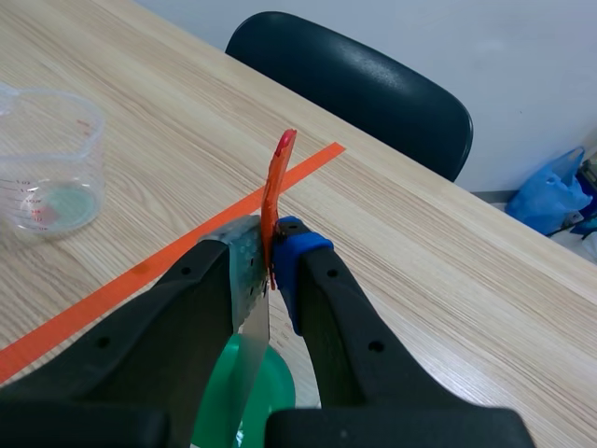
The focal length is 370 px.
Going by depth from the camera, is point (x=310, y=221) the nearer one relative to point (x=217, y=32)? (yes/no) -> Yes.
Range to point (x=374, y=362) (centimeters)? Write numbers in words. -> Six centimetres.
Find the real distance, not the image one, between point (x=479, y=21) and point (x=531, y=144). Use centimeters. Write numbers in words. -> Sixty-nine centimetres.
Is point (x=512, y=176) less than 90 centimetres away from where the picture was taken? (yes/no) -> No.
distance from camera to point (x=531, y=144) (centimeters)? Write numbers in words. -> One hundred forty-nine centimetres.
